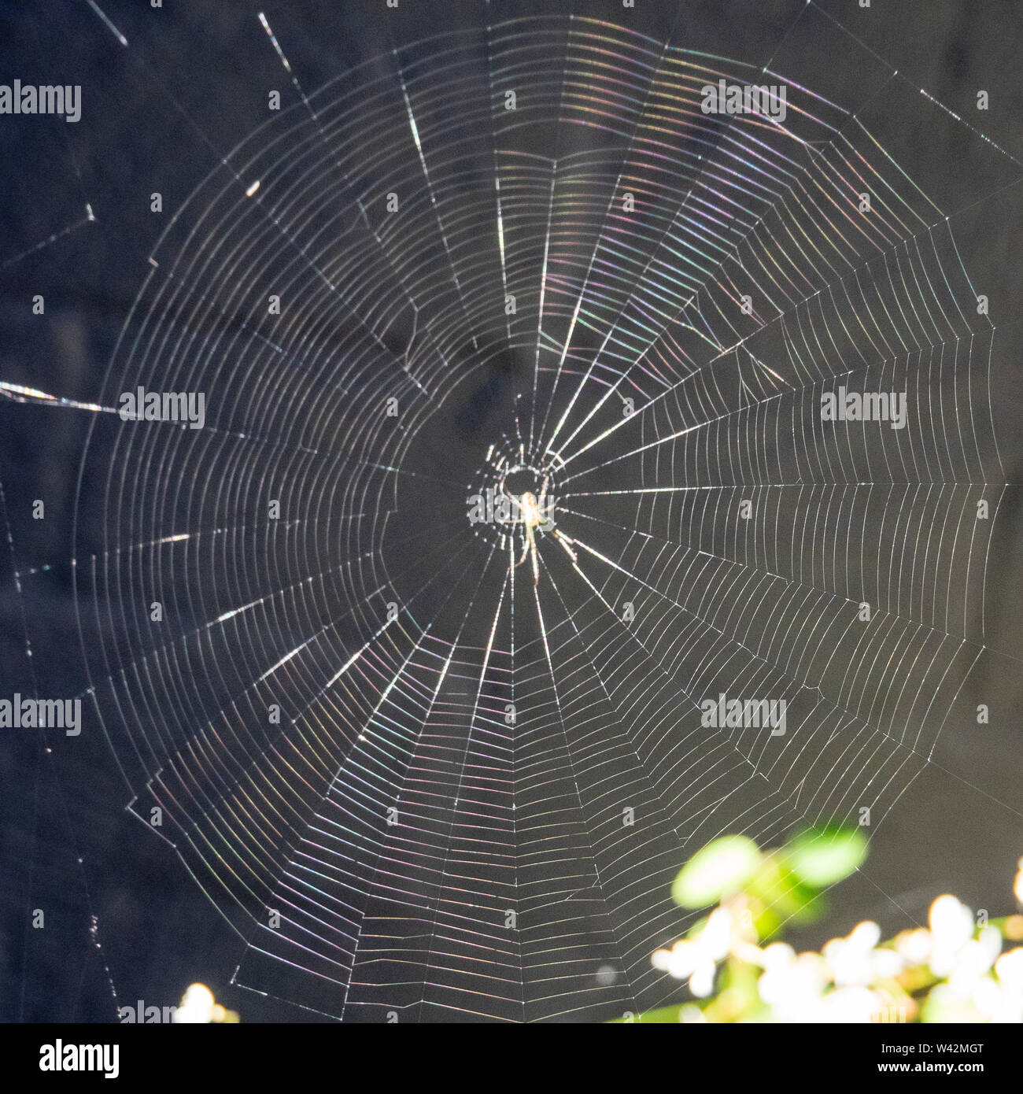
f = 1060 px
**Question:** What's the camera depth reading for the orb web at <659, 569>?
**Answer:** 25.2 centimetres.

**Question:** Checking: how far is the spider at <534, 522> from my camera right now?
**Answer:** 25.0 centimetres.

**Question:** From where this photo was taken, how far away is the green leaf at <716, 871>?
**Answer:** 25.3 centimetres.

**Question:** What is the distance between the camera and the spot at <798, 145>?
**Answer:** 23.5 centimetres.

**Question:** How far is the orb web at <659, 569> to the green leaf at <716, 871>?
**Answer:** 7.3 centimetres.

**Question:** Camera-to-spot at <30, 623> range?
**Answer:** 23.5 centimetres.

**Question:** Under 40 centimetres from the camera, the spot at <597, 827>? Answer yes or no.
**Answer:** Yes.

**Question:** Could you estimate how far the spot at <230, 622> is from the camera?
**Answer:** 24.0 centimetres.

